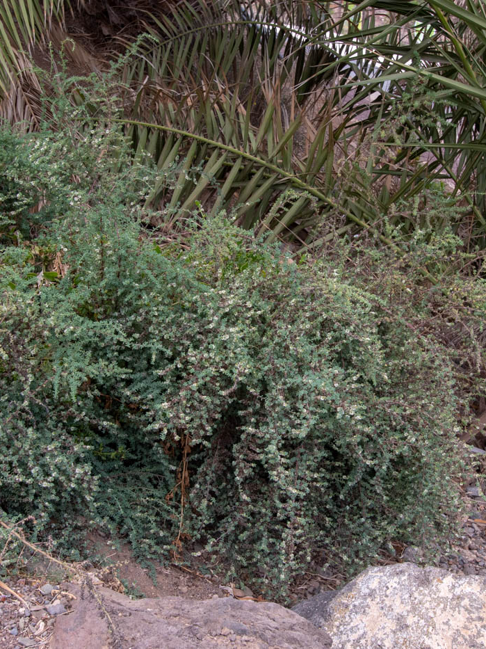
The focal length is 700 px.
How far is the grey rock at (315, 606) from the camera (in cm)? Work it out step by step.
Opposite edges: (337, 590), (314, 625)
Real span ~ 13.2 cm
Apparent span = sqrt((337 - 314)**2 + (625 - 590)**2) = 42 px
Depth = focal length * real span / apparent span = 700 * 13.2 / 42 = 220.0 cm
